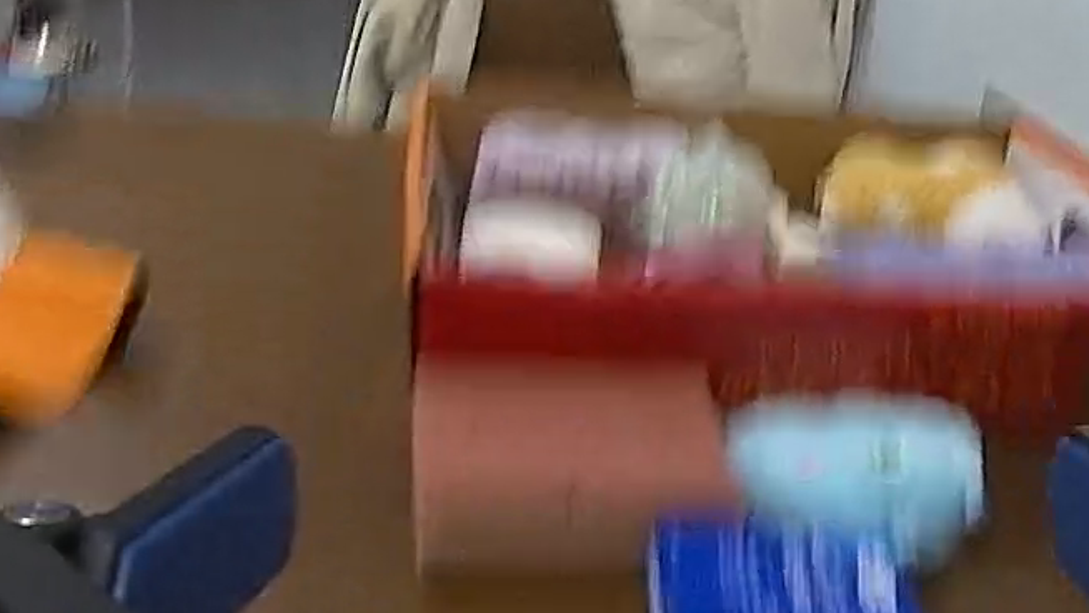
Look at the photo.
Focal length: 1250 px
How about the reddish-brown sponge block at (538, 463), does it exceed 24 centimetres across? Return a boolean.
=> false
Estimate the distance between the camera and the reddish-brown sponge block at (538, 463). No need to be exact. Say it as you would aloud.
=> thirty-seven centimetres
